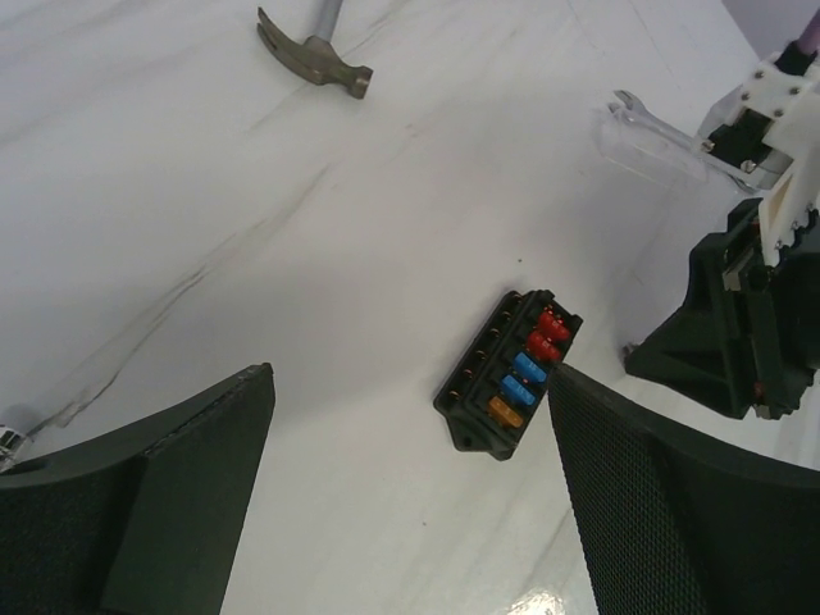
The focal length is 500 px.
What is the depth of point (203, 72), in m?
0.30
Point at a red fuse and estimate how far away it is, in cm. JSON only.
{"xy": [551, 327], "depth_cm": 28.2}
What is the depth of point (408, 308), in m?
0.29
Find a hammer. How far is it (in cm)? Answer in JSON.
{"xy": [314, 60], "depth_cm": 31.4}
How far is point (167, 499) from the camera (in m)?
0.09
